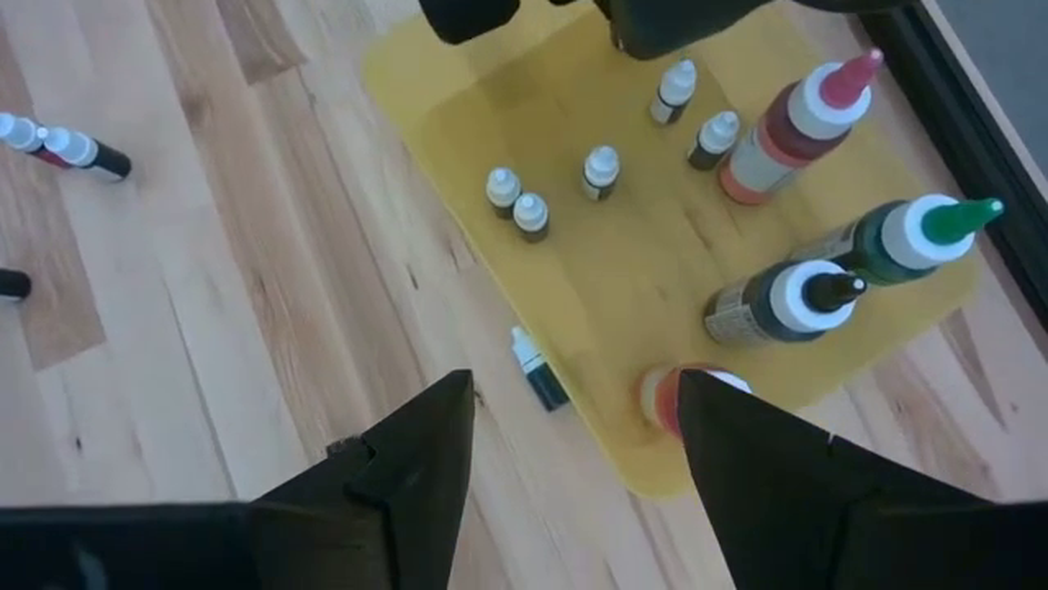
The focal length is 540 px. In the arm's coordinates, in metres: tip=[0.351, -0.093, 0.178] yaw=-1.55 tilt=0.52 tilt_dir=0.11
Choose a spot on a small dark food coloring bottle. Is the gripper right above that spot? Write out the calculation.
Small dark food coloring bottle: at (82, 149)
Spot straight below the gripper: (561, 386)
Error right in the picture ≈ -0.265 m
Error up in the picture ≈ 0.128 m
Picture right, in the arm's axes = (cos(yaw), sin(yaw)) = (cos(-1.55), sin(-1.55)) = (0.021, -1.000)
Picture up, in the arm's axes = (-sin(yaw), cos(yaw)) = (1.000, 0.021)
Move = error right × picture right + error up × picture up = -0.265 × (0.021, -1.000) + 0.128 × (1.000, 0.021) = (0.122, 0.268) m
Target = tip + move = (0.351, -0.093) + (0.122, 0.268) = (0.473, 0.175) m
Length of the move = √(0.122² + 0.268²) = 0.294 m
Lined up (within 0.02 m)? 0.294 ≥ 0.02, so no
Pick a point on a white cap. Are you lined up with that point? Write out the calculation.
White cap: at (682, 74)
Spot straight below the gripper: (561, 386)
Error right in the picture ≈ 0.062 m
Error up in the picture ≈ 0.159 m
Picture right, in the arm's axes = (cos(yaw), sin(yaw)) = (cos(-1.55), sin(-1.55)) = (0.021, -1.000)
Picture up, in the arm's axes = (-sin(yaw), cos(yaw)) = (1.000, 0.021)
Move = error right × picture right + error up × picture up = 0.062 × (0.021, -1.000) + 0.159 × (1.000, 0.021) = (0.160, -0.059) m
Target = tip + move = (0.351, -0.093) + (0.160, -0.059) = (0.511, -0.152) m
Length of the move = √(0.160² + (-0.059)²) = 0.171 m
Lined up (within 0.02 m)? 0.171 ≥ 0.02, so no
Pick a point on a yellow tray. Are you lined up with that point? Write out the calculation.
Yellow tray: at (511, 100)
Spot straight below the gripper: (561, 386)
Error right in the picture ≈ -0.028 m
Error up in the picture ≈ 0.169 m
Picture right, in the arm's axes = (cos(yaw), sin(yaw)) = (cos(-1.55), sin(-1.55)) = (0.021, -1.000)
Picture up, in the arm's axes = (-sin(yaw), cos(yaw)) = (1.000, 0.021)
Move = error right × picture right + error up × picture up = -0.028 × (0.021, -1.000) + 0.169 × (1.000, 0.021) = (0.168, 0.032) m
Target = tip + move = (0.351, -0.093) + (0.168, 0.032) = (0.519, -0.061) m
Length of the move = √(0.168² + 0.032²) = 0.171 m
Lined up (within 0.02 m)? 0.171 ≥ 0.02, so no
